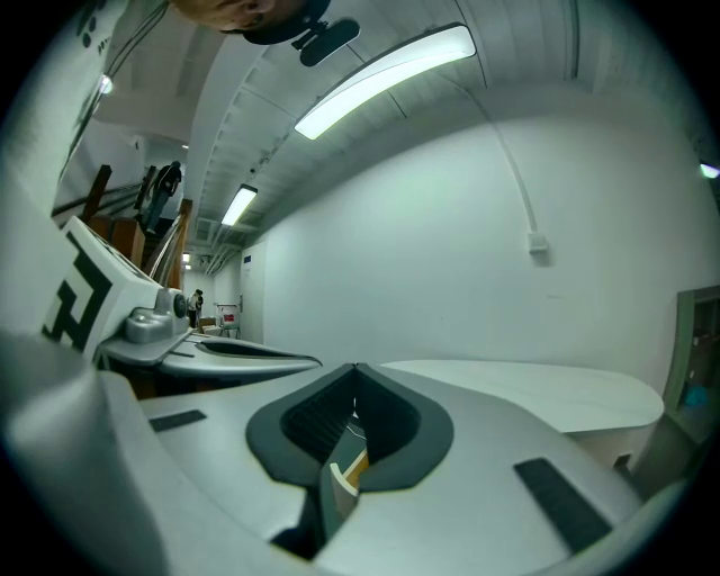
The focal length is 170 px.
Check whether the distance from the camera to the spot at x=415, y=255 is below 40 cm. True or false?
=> false
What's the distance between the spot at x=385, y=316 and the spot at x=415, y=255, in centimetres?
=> 44.4 cm
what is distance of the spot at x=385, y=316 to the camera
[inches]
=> 44.2 in
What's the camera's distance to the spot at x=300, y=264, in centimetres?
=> 182.0 cm
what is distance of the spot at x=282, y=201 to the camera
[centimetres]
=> 234.4 cm
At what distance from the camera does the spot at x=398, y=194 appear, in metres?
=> 1.108 m
